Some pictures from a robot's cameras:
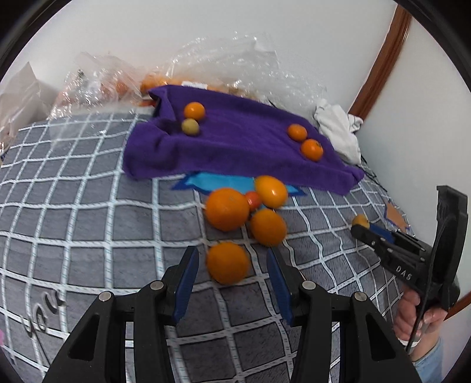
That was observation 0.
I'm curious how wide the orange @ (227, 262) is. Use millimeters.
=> 32
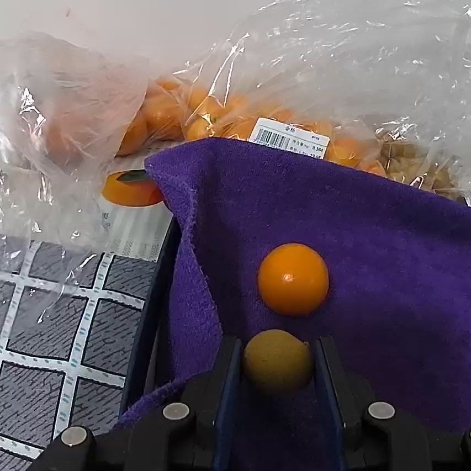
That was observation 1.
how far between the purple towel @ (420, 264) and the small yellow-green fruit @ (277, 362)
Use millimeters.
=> 155
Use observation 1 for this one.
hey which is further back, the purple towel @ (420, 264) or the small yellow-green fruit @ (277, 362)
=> purple towel
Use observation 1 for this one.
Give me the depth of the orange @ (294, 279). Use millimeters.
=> 150
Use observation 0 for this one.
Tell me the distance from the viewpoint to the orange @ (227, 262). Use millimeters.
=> 122
